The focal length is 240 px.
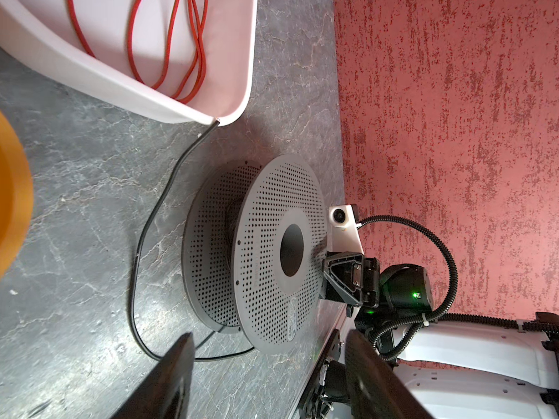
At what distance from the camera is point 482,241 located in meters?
0.582

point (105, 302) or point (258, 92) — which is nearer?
point (105, 302)

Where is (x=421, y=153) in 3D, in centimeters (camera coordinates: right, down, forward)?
(33.8, -12.5, 59.2)

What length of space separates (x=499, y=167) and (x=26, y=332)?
2.446 feet

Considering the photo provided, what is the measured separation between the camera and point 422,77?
0.551 meters

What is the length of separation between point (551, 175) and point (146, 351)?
28.61 inches

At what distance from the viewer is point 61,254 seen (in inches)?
5.84

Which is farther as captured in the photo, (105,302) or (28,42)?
(105,302)

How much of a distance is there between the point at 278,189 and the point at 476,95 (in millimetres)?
531

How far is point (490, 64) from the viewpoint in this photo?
492 millimetres

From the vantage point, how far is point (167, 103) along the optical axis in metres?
0.138

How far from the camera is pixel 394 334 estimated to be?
0.382 meters

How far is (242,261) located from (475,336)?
371 mm

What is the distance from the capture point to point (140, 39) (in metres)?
0.183

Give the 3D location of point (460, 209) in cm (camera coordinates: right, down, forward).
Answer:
(42.3, 0.0, 58.5)

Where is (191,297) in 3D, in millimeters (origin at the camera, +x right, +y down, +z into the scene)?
(-87, 81, 234)

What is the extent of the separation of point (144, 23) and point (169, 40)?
21 mm

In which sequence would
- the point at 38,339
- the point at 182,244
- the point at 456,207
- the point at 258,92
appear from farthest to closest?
the point at 456,207, the point at 258,92, the point at 182,244, the point at 38,339

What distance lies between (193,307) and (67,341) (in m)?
0.101

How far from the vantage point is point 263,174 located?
220 millimetres

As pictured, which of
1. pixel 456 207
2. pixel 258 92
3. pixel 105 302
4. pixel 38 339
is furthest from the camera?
pixel 456 207

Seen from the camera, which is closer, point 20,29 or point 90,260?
point 20,29

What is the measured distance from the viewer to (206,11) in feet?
0.728
